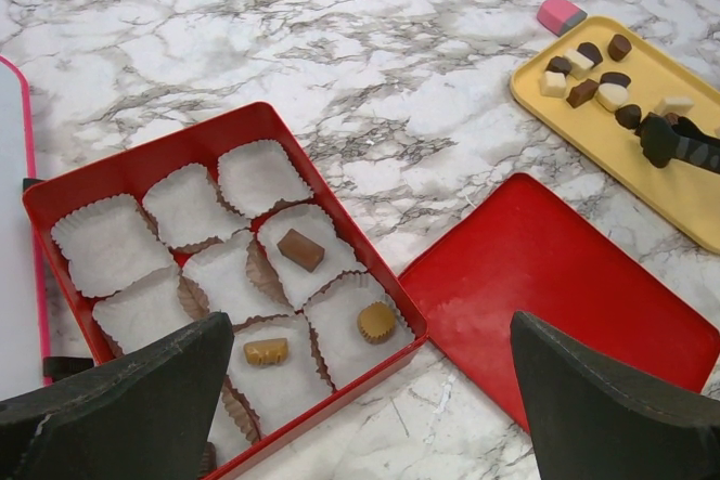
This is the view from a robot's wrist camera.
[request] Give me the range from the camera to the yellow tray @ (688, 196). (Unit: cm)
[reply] 50.3 cm, roughly.
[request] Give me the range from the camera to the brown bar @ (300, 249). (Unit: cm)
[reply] 39.0 cm, roughly.
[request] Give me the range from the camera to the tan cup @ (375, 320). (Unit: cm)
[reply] 37.1 cm, roughly.
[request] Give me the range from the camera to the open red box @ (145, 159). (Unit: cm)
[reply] 37.7 cm, roughly.
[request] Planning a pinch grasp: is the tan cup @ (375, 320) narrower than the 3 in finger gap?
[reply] Yes.
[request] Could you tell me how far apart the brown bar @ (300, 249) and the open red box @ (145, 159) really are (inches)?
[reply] Roughly 5.7 in in a straight line.
